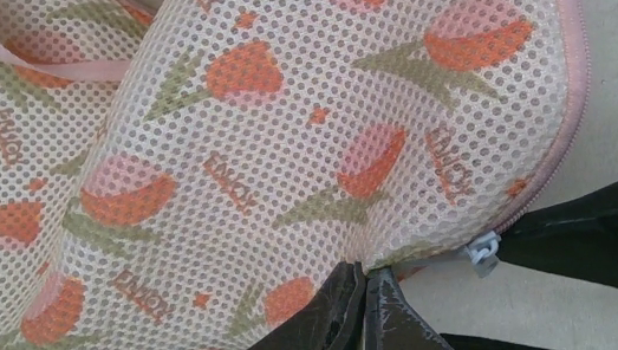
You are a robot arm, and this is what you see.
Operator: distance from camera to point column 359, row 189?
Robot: 15 centimetres
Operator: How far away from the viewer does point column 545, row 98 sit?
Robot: 12 centimetres
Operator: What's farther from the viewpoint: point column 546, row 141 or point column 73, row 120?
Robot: Point column 73, row 120
